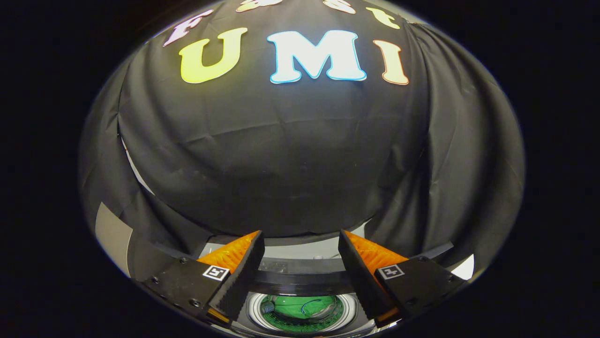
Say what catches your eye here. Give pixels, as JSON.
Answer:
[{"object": "green garment", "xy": [304, 307]}, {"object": "washing machine", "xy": [302, 278]}]

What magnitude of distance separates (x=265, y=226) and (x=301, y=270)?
715 millimetres

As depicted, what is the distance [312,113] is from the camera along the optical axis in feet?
1.827

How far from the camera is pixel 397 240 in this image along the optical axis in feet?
2.580

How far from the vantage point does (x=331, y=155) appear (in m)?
0.675

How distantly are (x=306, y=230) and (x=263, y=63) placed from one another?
1.116m

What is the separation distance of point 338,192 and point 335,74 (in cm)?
66.5

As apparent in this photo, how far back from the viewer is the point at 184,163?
0.602 m

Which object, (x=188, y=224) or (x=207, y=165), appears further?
(x=188, y=224)

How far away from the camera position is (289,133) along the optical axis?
59.7 centimetres

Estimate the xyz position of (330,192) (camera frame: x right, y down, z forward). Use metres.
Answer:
(0.139, 0.101, 0.809)

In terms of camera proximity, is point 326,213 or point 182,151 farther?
point 326,213

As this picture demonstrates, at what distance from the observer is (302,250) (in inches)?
38.99

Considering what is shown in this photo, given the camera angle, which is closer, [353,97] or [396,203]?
[353,97]

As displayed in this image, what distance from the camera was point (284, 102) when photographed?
526mm

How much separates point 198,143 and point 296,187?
0.537 m

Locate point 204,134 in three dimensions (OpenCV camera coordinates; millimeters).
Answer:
(-440, -207, 549)

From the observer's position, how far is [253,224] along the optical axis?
911 millimetres
